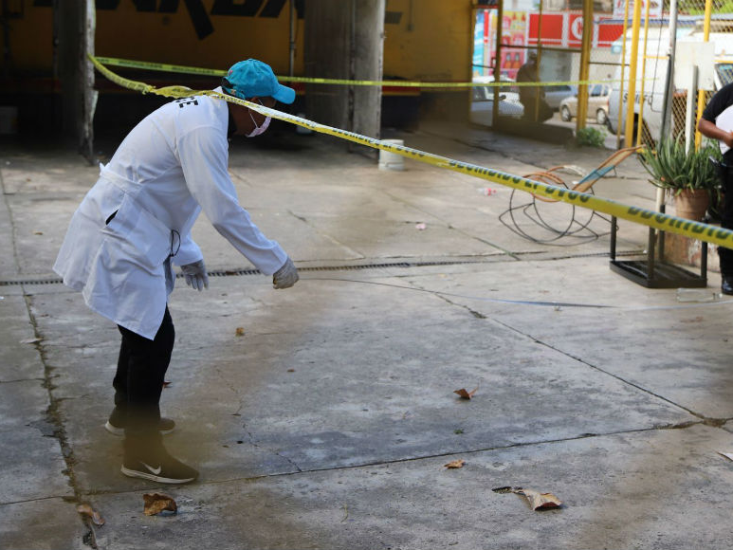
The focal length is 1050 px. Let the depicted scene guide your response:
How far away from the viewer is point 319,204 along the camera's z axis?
1147cm

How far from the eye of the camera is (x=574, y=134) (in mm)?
17977

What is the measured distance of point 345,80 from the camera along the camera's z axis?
634 inches

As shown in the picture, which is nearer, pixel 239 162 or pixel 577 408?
pixel 577 408

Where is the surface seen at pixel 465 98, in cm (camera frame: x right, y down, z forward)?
(199, -358, 2112)

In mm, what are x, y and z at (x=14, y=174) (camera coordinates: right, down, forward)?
(-4275, -1217, 12870)

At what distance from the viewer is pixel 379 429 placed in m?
5.01

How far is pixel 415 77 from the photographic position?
2085 centimetres

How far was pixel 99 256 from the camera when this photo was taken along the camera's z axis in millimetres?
4190

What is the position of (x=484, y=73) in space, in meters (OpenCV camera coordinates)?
(3.56, -6.09, 31.58)

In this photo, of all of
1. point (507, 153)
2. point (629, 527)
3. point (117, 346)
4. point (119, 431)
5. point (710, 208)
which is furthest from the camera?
point (507, 153)

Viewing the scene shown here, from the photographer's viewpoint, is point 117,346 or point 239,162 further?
point 239,162

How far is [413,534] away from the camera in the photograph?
3.91 meters

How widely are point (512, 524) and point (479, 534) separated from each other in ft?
0.52

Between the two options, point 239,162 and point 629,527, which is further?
point 239,162

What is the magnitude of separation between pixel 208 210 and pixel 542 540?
1781 mm

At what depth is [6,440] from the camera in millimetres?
4762

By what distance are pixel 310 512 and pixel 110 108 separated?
15200 mm

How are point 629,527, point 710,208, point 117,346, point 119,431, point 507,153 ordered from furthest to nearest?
1. point 507,153
2. point 710,208
3. point 117,346
4. point 119,431
5. point 629,527

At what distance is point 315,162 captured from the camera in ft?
49.2

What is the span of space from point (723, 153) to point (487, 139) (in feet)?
35.6

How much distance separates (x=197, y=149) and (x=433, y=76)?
1751cm

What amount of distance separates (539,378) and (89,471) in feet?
8.30
